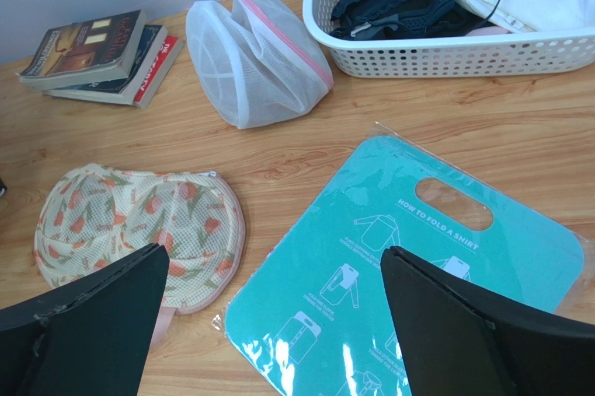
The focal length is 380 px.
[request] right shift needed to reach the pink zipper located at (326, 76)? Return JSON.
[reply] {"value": true}
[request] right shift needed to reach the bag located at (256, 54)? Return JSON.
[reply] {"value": false}
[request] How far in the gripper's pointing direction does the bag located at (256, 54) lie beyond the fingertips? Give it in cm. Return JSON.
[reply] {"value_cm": 31.1}
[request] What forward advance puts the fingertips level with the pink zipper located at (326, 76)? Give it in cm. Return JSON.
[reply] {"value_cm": 32.6}
